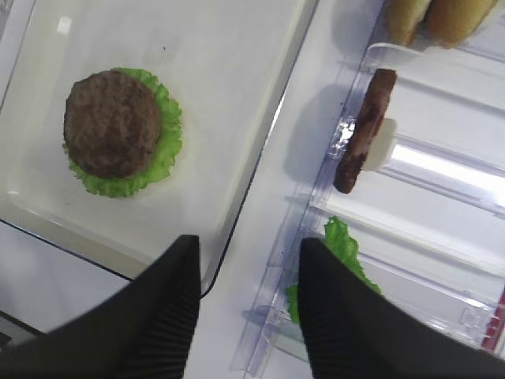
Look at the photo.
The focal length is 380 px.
> Suppose the photo is turned upside down. Does the patty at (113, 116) end up nearer the top than the lettuce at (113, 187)?
no
> Reading the image line by line, starting at the top like a page of text, which of the lettuce or the patty comes later?
the lettuce
> In photo terms, if a rope tied to the lettuce is pulled rightwards, does the lettuce move toward the centre or away from the centre?
toward the centre
> Suppose a robot drags the lettuce a little to the left. Relative to the image, is that toward the centre or away from the centre?
away from the centre
